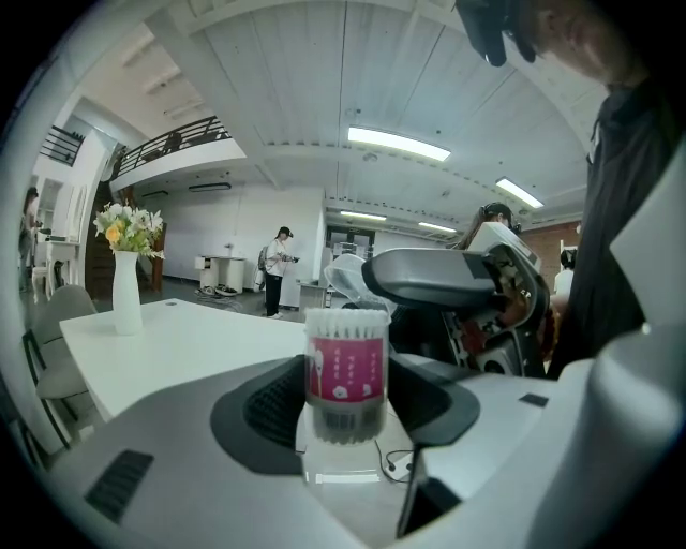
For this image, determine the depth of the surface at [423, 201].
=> Approximately 3.429m.
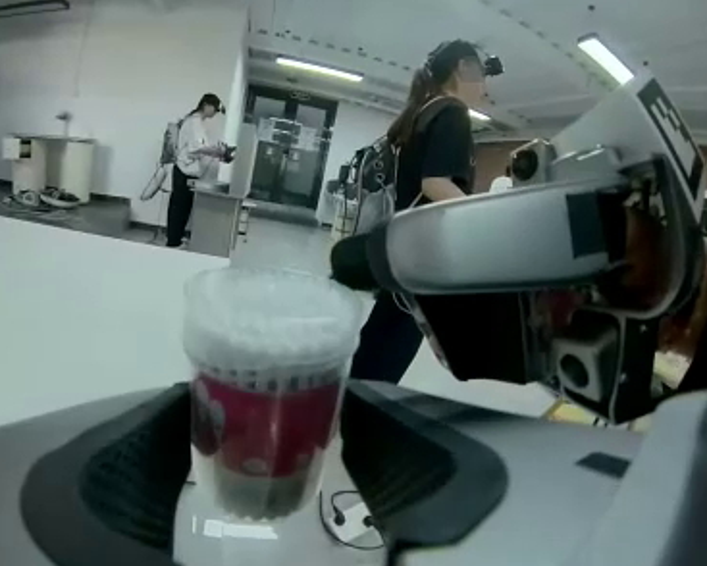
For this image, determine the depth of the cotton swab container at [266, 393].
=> Approximately 0.071m.
